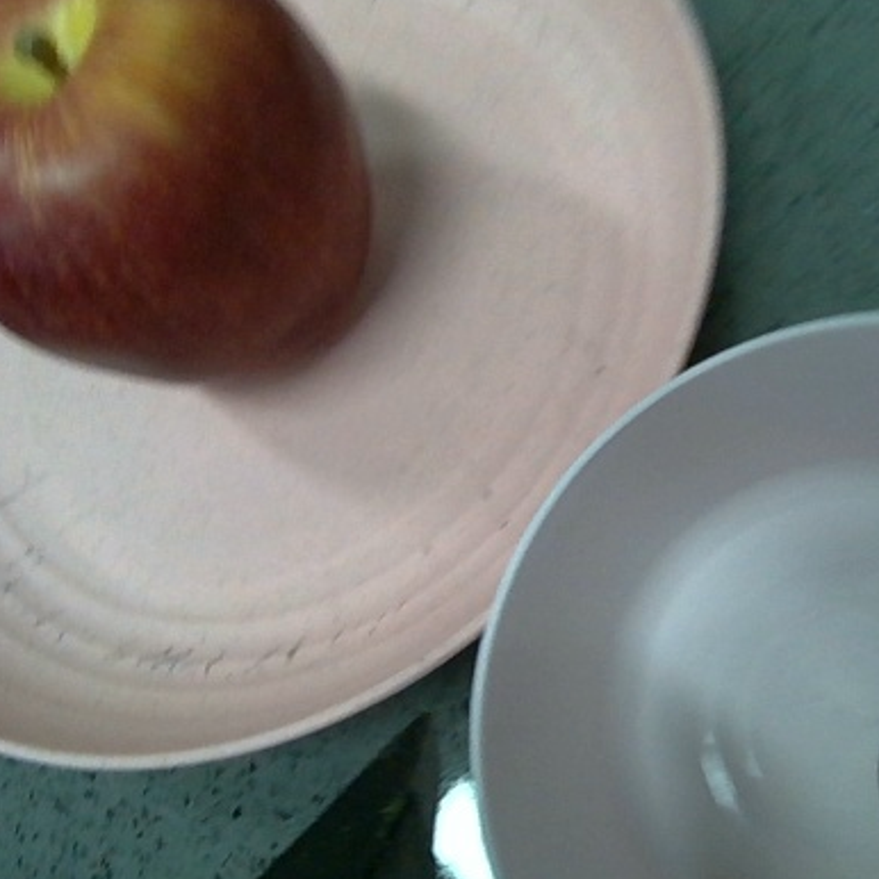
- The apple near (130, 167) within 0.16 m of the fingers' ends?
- Yep
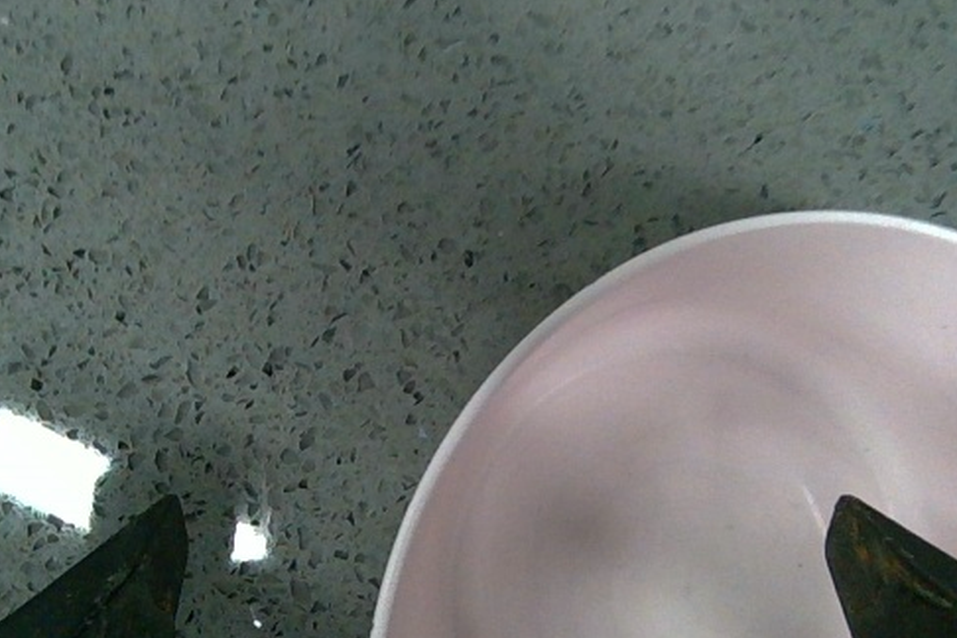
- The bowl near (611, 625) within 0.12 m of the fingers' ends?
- Yep
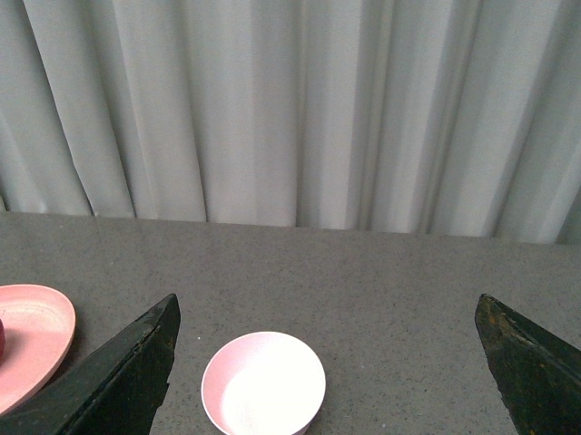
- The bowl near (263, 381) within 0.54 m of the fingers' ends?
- Yep
